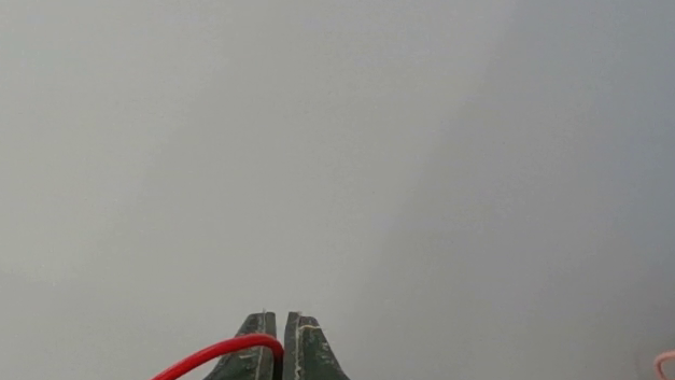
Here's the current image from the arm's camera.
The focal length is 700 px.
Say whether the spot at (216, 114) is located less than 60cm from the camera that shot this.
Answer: Yes.
